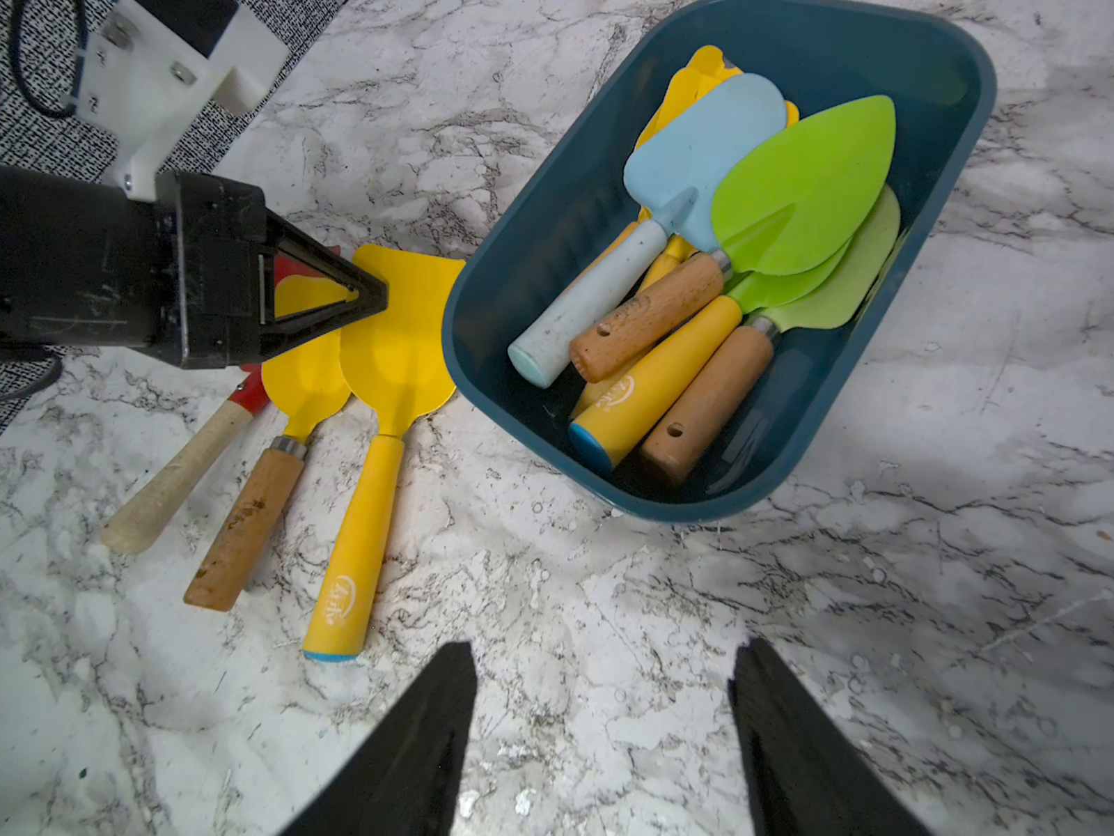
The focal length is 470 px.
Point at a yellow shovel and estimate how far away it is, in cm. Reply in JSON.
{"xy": [394, 370], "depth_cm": 28.2}
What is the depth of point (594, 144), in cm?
24.9
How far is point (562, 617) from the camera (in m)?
0.216
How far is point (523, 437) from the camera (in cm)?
18.1
